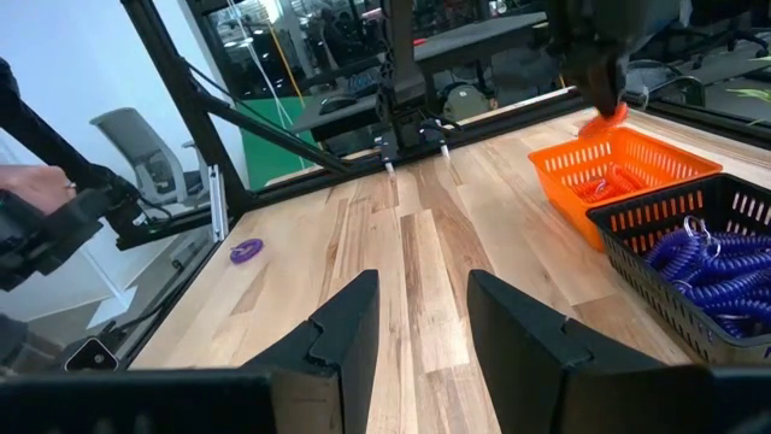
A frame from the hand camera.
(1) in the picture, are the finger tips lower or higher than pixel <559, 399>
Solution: Higher
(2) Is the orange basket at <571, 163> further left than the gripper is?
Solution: Nope
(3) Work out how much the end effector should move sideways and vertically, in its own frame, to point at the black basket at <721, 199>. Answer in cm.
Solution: Right: 24.8 centimeters and down: 3.7 centimeters
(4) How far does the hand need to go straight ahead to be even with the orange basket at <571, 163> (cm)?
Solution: About 34.4 centimeters
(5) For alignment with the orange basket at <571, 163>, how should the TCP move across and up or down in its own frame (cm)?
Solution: Right: 19.5 centimeters and down: 4.2 centimeters
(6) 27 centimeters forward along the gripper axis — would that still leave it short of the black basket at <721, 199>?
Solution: Nope
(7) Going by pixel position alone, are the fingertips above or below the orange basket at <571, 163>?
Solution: Below
